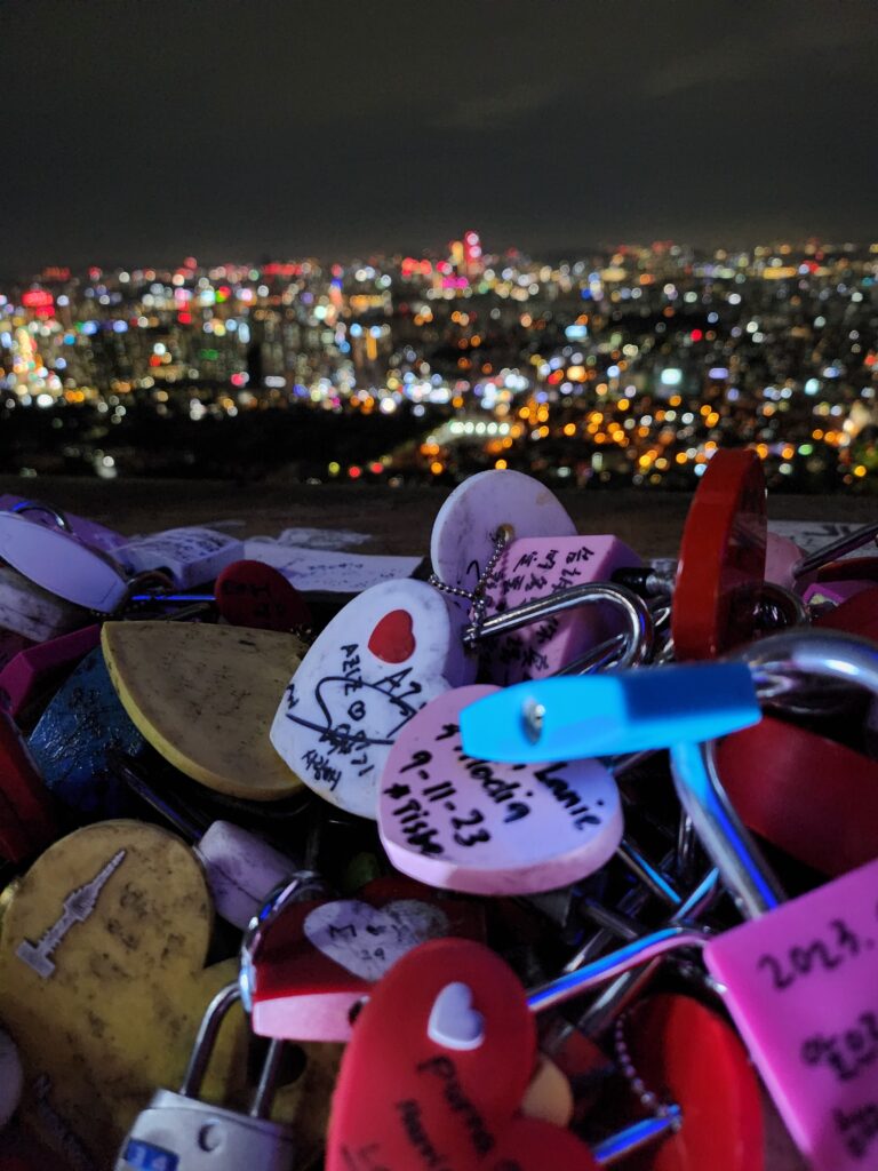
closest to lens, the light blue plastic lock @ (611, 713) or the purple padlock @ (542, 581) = the light blue plastic lock
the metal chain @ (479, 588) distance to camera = 11 inches
